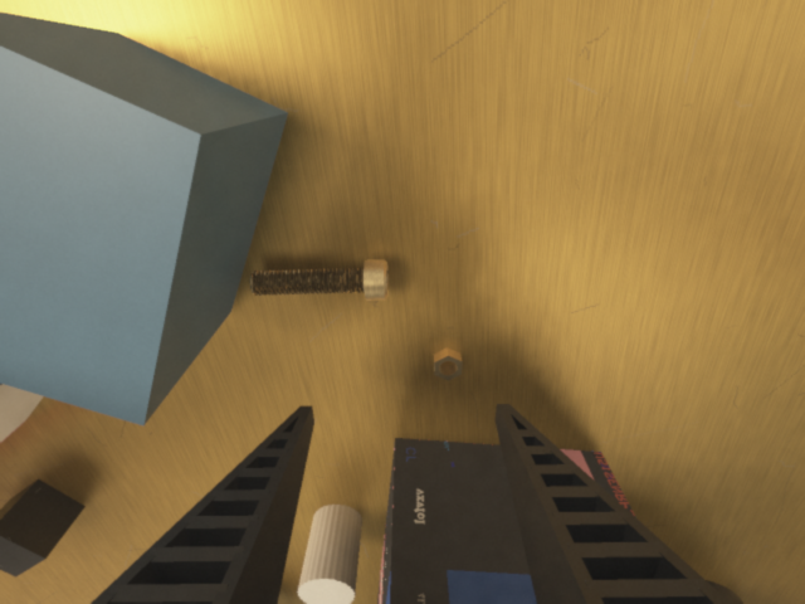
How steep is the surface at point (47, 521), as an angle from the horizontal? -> 90°
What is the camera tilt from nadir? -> 29°
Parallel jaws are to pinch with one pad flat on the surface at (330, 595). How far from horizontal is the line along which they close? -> 90°
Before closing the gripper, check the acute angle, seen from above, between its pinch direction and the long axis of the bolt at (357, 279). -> 1°
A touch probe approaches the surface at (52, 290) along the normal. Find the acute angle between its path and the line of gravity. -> 0°
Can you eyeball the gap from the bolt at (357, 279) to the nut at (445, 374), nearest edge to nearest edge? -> 31 mm
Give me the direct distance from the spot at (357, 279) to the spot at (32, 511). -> 180 mm
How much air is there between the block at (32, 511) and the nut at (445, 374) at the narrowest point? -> 180 mm
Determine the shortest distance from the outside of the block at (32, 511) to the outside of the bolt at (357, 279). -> 151 mm
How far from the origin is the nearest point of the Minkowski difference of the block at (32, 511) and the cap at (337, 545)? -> 106 mm
